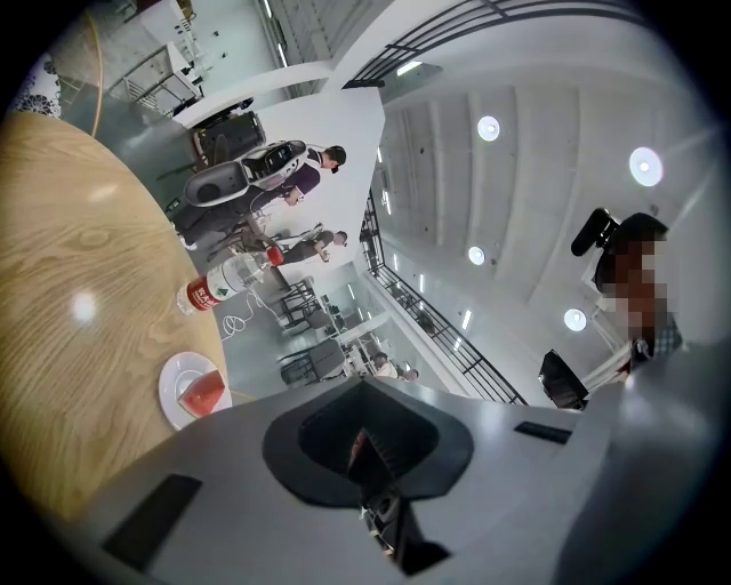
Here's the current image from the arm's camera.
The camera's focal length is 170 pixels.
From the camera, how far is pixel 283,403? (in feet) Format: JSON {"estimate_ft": 0.2}
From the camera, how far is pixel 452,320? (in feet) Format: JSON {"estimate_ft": 16.9}
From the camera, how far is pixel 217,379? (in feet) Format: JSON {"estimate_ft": 0.7}
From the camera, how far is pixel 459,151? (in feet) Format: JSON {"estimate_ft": 11.1}
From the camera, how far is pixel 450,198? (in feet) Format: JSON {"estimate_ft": 14.3}
